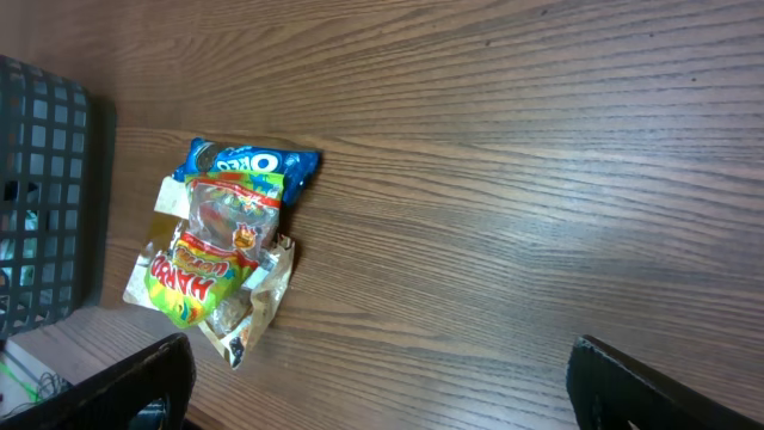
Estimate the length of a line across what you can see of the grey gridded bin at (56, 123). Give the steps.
True size ≈ 34.5 cm
Opposite edges: (57, 77), (57, 319)
Apparent size = 319 - 77 = 242 px
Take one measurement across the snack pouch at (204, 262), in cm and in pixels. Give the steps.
True size ≈ 15.8 cm
Opposite edges: (178, 326), (242, 173)
Apparent size = √((242 - 178)² + (326 - 173)²) = 166 px
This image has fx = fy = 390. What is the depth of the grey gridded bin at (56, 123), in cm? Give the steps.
Depth = focal length · true size / apparent size = 390 · 34.5 / 242 = 55.6 cm
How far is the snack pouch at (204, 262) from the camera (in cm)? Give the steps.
Depth = focal length · true size / apparent size = 390 · 15.8 / 166 = 37.1 cm
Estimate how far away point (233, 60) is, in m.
0.468
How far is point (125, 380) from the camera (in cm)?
7.1
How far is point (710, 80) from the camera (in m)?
0.249
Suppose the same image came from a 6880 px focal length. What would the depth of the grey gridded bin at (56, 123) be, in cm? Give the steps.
Depth = focal length · true size / apparent size = 6880 · 34.5 / 242 = 980.8 cm
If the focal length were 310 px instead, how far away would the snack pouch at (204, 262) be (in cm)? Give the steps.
Depth = focal length · true size / apparent size = 310 · 15.8 / 166 = 29.5 cm
